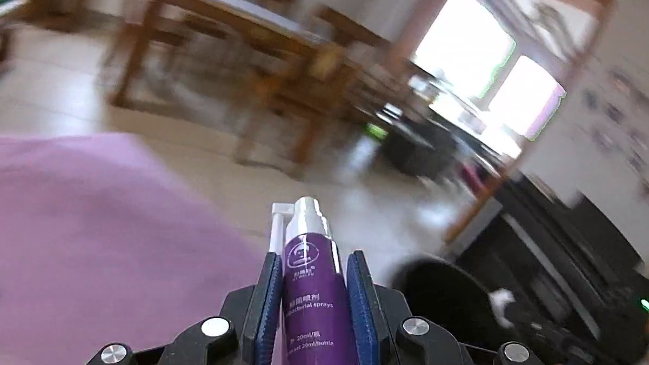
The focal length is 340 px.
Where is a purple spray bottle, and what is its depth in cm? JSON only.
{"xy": [316, 320], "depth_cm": 9.4}
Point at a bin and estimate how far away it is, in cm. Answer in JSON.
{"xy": [438, 299], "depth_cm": 49.2}
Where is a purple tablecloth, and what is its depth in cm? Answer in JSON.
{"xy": [65, 256], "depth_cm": 20.3}
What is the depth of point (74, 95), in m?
1.489
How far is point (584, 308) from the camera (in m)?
1.158
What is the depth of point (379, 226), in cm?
207.5
